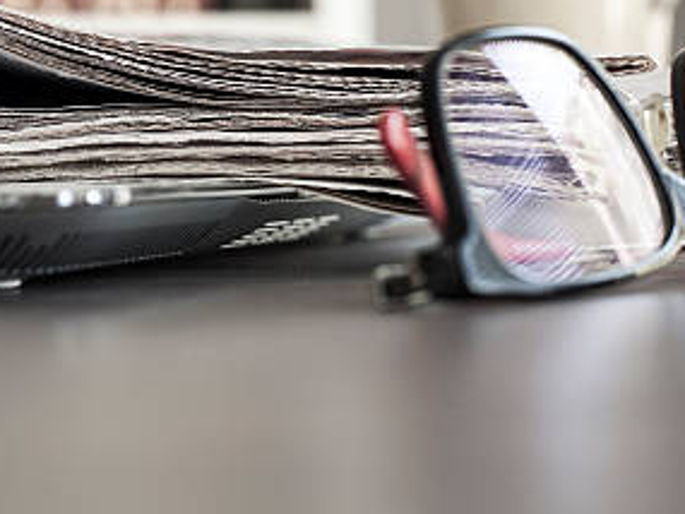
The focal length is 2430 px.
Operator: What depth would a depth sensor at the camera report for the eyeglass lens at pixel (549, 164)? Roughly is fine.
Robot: about 50cm
